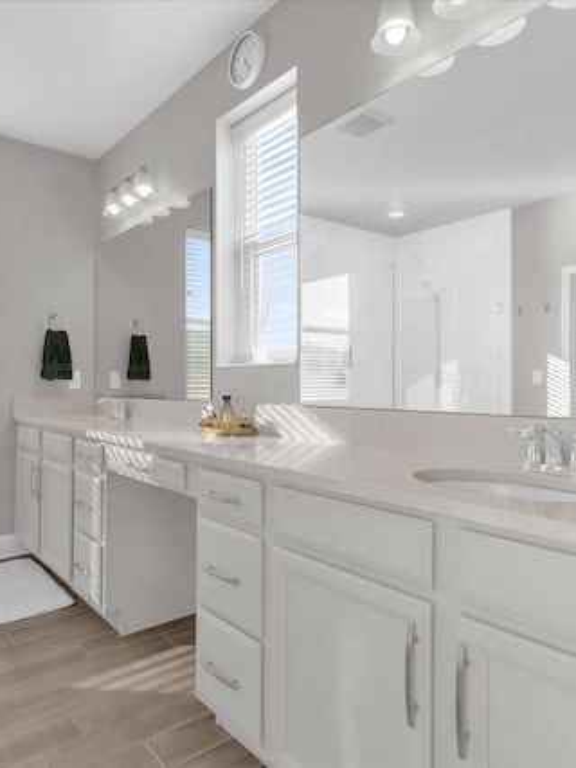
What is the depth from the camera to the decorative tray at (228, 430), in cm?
234.0
